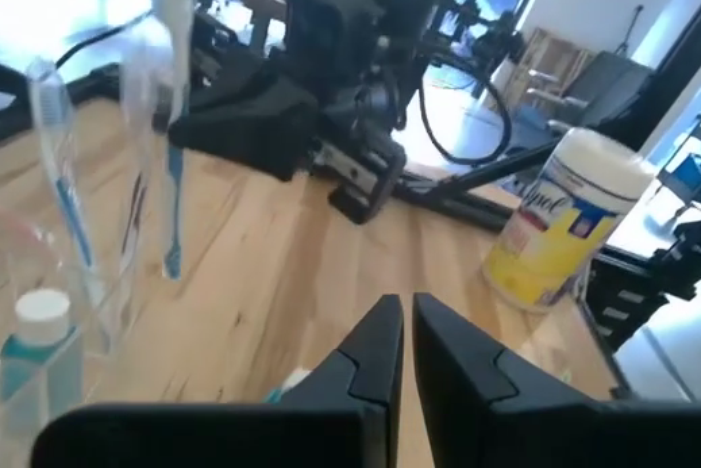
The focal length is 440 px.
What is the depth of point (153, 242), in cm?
42.1
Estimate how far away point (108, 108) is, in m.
0.592
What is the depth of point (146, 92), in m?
0.208
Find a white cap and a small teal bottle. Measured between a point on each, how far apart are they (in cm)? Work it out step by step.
White cap: at (45, 303), depth: about 22.2 cm
Small teal bottle: at (41, 391), depth: about 22.1 cm
Gap in the image plane: about 4.5 cm
Depth gap = 22.2 - 22.1 = 0.1 cm
Total distance = sqrt(gap in the image plane^2 + depth gap^2) = sqrt(4.5^2 + 0.1^2) = 4.5 cm
